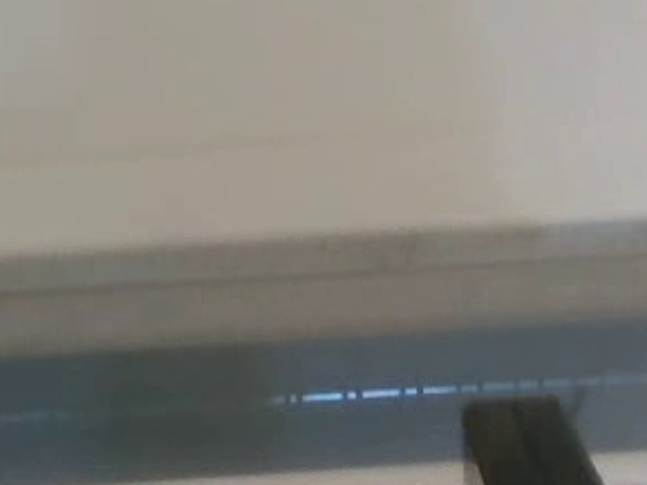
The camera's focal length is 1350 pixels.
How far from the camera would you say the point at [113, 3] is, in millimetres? 259 mm
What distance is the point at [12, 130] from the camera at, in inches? 9.7 in
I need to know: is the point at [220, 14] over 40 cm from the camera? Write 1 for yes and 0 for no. 0
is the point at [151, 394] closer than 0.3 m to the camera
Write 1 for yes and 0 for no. 0
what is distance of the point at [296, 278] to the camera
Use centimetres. 25.4 cm
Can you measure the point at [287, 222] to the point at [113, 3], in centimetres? 5.6 cm
